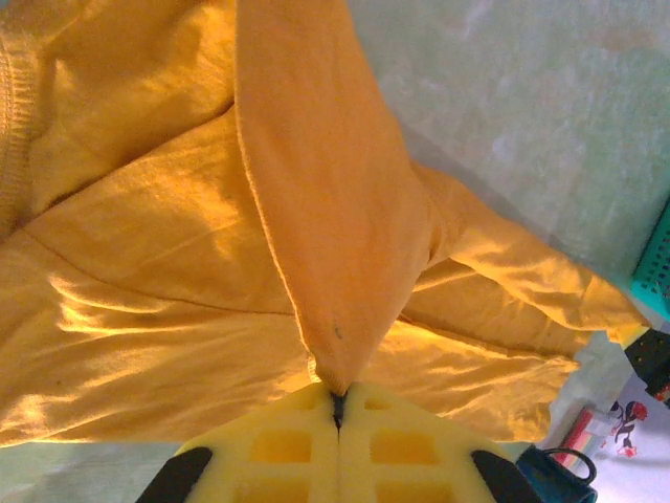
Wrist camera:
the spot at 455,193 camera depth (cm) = 29
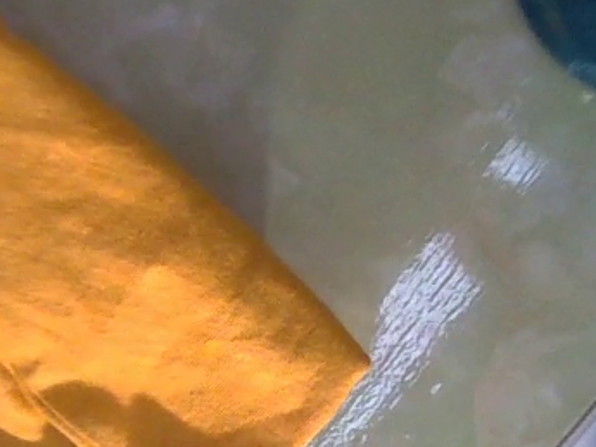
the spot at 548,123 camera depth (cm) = 17
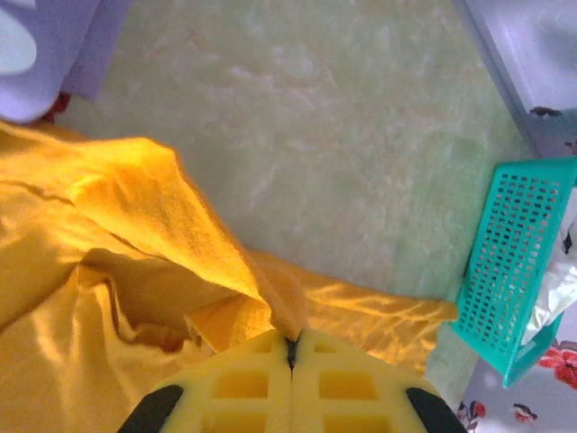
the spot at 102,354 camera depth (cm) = 21
